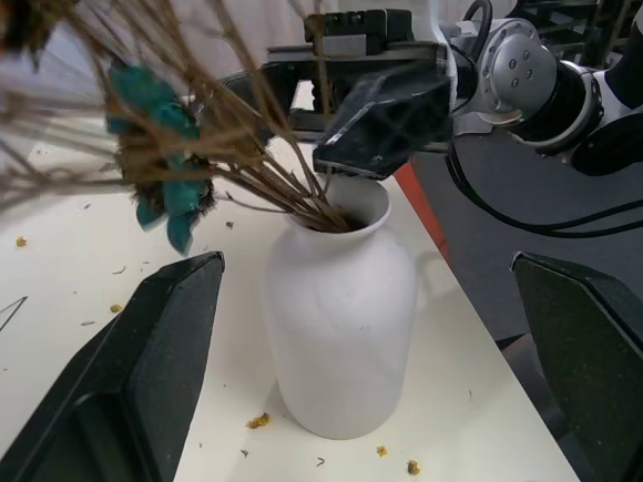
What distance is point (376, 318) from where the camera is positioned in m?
0.184

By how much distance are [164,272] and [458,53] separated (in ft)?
0.728

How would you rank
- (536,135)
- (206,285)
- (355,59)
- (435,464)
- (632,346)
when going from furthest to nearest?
1. (536,135)
2. (435,464)
3. (355,59)
4. (206,285)
5. (632,346)

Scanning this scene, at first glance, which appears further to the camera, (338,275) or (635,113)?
(635,113)

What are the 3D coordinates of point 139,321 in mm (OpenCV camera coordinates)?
(-29, 13, 69)

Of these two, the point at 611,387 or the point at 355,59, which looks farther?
the point at 355,59

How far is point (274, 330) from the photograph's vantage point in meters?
0.201

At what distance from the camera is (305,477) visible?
225 millimetres

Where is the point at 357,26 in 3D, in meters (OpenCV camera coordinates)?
(0.014, -0.081, 0.162)

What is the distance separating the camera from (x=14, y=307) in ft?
1.063

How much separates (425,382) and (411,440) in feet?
0.119

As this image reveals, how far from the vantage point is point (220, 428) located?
0.244m

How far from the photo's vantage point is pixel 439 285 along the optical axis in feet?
1.044

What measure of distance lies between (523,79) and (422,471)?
0.768 feet

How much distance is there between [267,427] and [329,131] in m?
0.184

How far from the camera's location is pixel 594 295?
2.97 inches

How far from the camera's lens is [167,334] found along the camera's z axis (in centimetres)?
7.1

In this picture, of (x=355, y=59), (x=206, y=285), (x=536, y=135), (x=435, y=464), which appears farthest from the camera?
(x=536, y=135)

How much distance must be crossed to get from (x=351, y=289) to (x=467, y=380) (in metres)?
0.129

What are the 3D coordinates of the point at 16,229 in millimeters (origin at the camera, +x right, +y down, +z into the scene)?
(-277, -10, 394)

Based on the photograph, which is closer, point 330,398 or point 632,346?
point 632,346

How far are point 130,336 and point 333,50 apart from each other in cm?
13.9

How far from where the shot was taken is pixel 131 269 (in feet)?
1.142
